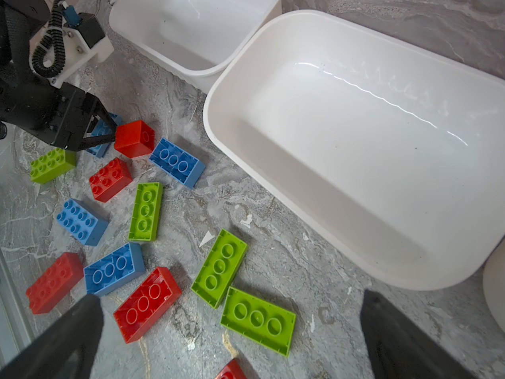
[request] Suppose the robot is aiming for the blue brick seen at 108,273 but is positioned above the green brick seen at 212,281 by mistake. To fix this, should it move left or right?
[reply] left
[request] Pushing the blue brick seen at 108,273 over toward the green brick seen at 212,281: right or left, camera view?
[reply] right
